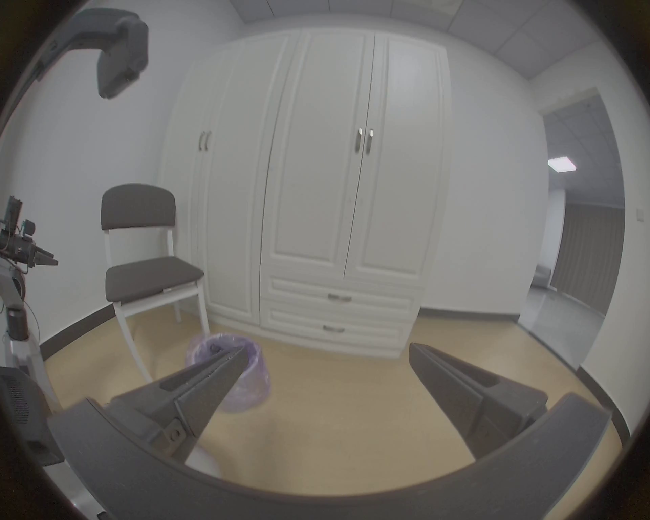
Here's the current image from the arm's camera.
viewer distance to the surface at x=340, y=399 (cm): 61.5
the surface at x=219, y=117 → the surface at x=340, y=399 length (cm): 143.8
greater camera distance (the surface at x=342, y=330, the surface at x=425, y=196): surface at x=342, y=330
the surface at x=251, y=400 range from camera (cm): 43.0
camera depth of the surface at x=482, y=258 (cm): 118.4
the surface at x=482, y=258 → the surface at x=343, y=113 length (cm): 151.3
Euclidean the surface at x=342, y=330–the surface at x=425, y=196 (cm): 73.5
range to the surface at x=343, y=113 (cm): 61.5
